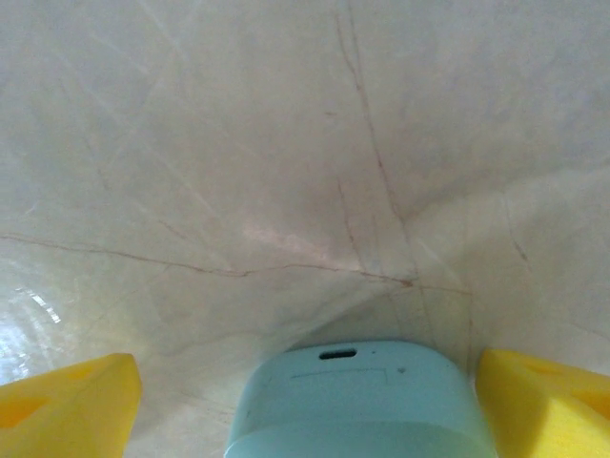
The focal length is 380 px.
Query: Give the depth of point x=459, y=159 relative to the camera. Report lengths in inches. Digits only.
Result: 2.7
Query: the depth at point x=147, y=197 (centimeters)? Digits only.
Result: 7.8
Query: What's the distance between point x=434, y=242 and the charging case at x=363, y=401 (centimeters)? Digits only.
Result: 3.5
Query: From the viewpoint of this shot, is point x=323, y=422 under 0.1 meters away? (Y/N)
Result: Y
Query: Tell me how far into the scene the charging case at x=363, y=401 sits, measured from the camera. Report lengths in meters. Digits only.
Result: 0.076
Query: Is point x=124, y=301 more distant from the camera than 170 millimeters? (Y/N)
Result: N
